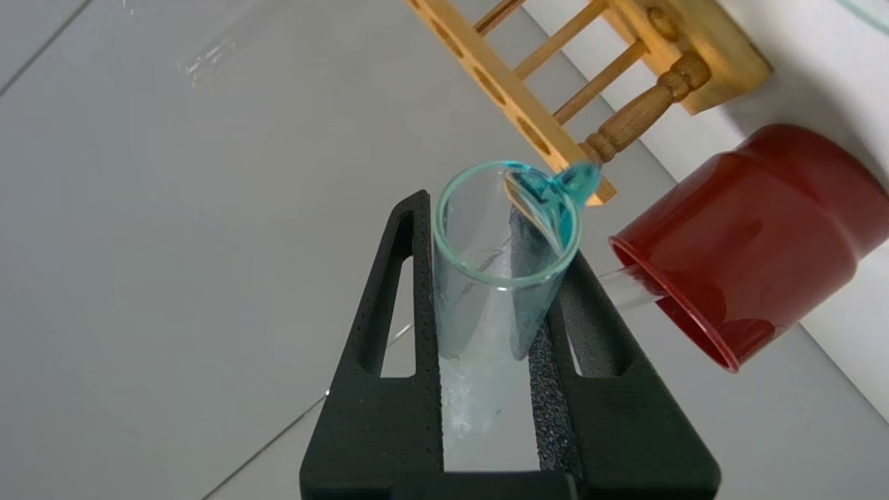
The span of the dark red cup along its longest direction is 11.3 cm.
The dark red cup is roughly 7.5 cm across.
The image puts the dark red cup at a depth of 21.7 cm.
